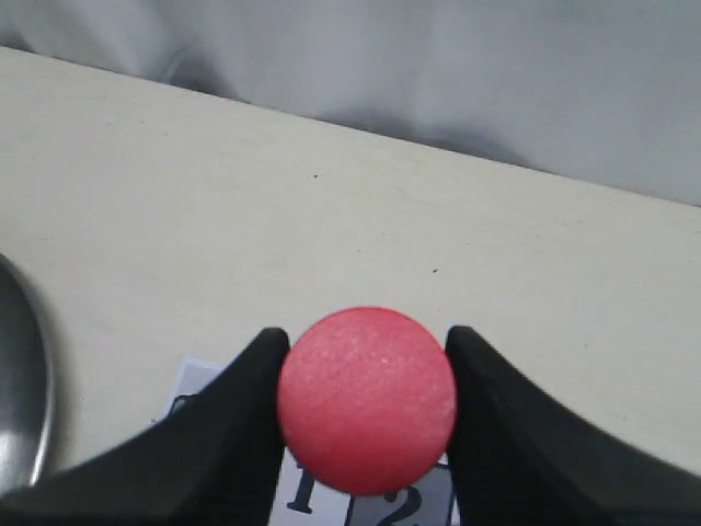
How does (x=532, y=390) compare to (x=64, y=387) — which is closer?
(x=532, y=390)

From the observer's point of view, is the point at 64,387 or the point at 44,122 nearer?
the point at 64,387

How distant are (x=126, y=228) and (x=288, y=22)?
158 mm

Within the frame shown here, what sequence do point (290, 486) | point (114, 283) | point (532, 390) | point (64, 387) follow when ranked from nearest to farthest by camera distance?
point (532, 390) → point (290, 486) → point (64, 387) → point (114, 283)

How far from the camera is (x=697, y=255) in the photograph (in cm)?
32.8

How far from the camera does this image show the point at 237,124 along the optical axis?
0.374m

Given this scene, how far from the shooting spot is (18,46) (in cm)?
40.7

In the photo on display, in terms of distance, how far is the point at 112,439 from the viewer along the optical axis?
271 millimetres

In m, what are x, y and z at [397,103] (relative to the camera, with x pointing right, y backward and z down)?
(0.031, -0.353, -0.090)

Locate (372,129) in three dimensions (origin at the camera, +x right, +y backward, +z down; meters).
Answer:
(0.017, -0.382, -0.079)

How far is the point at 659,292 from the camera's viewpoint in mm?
316

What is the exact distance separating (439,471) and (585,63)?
0.729 feet

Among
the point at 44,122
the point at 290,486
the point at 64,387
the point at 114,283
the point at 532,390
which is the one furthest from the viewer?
the point at 44,122

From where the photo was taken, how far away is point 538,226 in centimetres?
33.7

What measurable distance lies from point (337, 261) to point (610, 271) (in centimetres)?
16.2

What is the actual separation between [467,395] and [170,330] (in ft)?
0.775

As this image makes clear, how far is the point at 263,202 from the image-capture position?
343mm

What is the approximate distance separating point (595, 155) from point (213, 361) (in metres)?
0.261

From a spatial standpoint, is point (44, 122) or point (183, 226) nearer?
point (183, 226)

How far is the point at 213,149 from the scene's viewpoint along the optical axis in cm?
36.3

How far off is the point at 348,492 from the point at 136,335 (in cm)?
23.2

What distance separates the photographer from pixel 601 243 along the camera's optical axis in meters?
0.331

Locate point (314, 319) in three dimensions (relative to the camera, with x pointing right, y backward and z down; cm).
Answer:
(-1.9, -30.4, 4.4)
